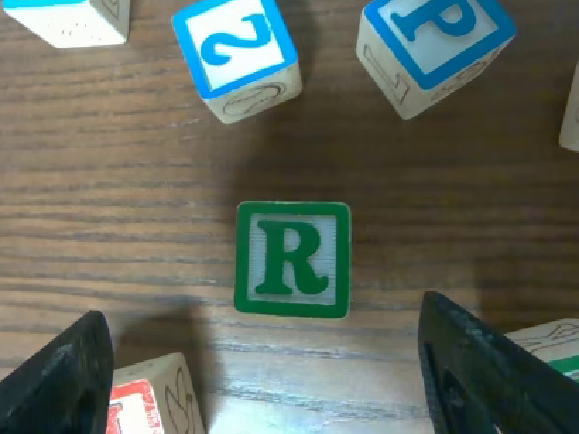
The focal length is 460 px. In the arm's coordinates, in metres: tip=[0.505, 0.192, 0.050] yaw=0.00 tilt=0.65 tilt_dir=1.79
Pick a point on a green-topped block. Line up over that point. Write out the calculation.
Green-topped block: pixel (291, 233)
Where the gripper would land: (277, 319)
Error right in the picture ≈ 0.007 m
Error up in the picture ≈ 0.025 m
Picture right, in the arm's axes = (cos(yaw), sin(yaw)) = (cos(0.00), sin(0.00)) = (1.000, 0.000)
Picture up, in the arm's axes = (-sin(yaw), cos(yaw)) = (0.000, 1.000)
Move = error right · picture right + error up · picture up = 0.007 · (1.000, 0.000) + 0.025 · (0.000, 1.000) = (0.007, 0.025) m
New position = tip + move = (0.505, 0.192) + (0.007, 0.025) = (0.512, 0.217) m
Length of the move = √(0.007² + 0.025²) = 0.026 m
Lined up before moving (within 0.02 m)? 0.026 ≥ 0.02, so no
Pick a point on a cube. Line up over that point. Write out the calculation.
Cube: pixel (237, 50)
Where the gripper would land: (277, 319)
Error right in the picture ≈ -0.008 m
Error up in the picture ≈ 0.077 m
Picture right, in the arm's axes = (cos(yaw), sin(yaw)) = (cos(0.00), sin(0.00)) = (1.000, 0.000)
Picture up, in the arm's axes = (-sin(yaw), cos(yaw)) = (0.000, 1.000)
Move = error right · picture right + error up · picture up = -0.008 · (1.000, 0.000) + 0.077 · (0.000, 1.000) = (-0.008, 0.077) m
New position = tip + move = (0.505, 0.192) + (-0.008, 0.077) = (0.497, 0.269) m
Length of the move = √((-0.008)² + 0.077²) = 0.077 m
Lined up before moving (within 0.02 m)? 0.077 ≥ 0.02, so no
